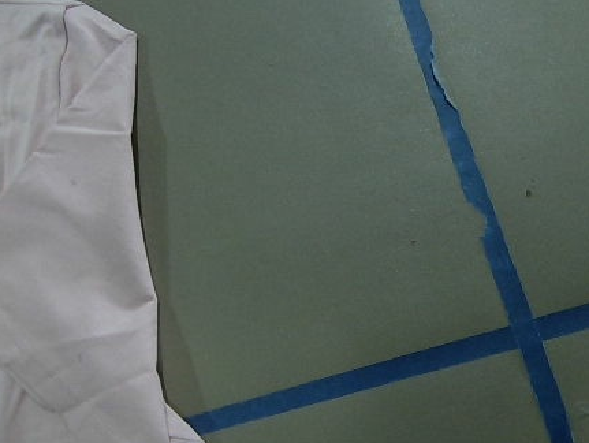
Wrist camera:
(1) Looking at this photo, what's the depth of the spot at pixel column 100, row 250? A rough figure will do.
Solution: 329 millimetres.
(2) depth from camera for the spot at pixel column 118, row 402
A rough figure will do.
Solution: 304 millimetres.
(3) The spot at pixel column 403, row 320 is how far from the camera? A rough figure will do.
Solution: 286 millimetres.
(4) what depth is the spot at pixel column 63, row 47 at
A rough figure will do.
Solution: 361 millimetres.
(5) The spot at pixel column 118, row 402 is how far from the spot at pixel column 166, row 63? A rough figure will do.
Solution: 177 millimetres.
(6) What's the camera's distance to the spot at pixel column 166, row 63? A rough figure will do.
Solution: 343 millimetres.
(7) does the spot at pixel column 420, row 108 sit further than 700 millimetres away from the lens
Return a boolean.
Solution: False
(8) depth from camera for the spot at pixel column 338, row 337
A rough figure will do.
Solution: 293 millimetres.
